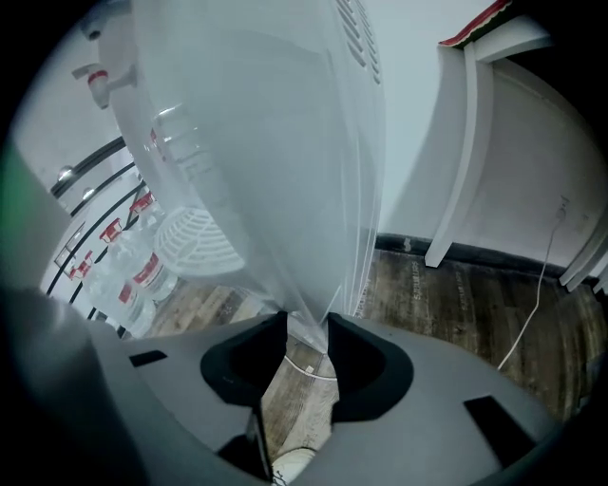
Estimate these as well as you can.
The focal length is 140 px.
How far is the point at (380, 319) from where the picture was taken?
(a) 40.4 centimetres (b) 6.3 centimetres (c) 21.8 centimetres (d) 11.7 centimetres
a

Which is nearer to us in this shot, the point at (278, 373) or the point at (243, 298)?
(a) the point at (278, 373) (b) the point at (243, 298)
a

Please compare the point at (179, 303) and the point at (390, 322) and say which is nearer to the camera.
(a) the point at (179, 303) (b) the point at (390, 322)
b

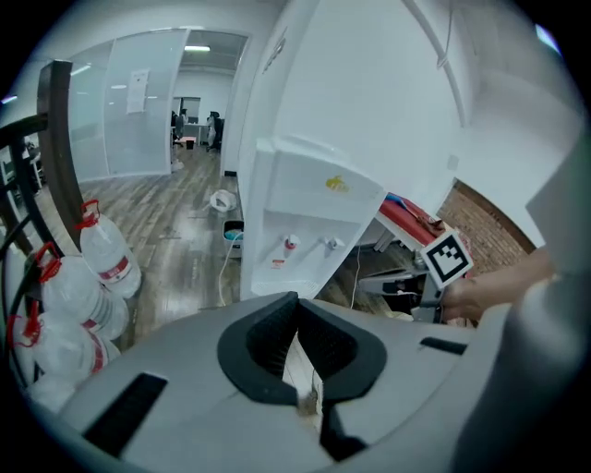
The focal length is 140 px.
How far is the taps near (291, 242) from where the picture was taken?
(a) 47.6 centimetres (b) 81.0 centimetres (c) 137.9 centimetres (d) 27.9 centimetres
d

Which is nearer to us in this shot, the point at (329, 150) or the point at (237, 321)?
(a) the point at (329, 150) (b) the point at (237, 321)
b

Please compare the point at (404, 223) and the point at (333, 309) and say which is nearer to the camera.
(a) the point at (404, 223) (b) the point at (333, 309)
b

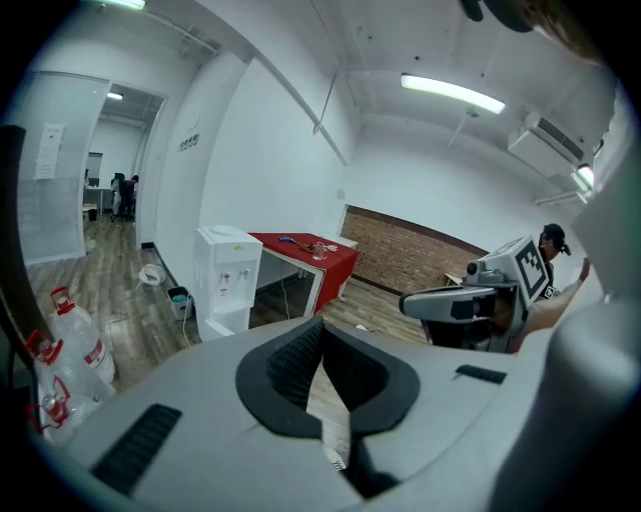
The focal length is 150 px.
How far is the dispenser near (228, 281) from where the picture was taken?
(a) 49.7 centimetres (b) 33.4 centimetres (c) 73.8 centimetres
c

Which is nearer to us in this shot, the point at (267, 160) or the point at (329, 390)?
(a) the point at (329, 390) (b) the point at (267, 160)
a

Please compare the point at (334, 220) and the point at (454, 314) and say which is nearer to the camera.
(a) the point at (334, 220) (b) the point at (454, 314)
b

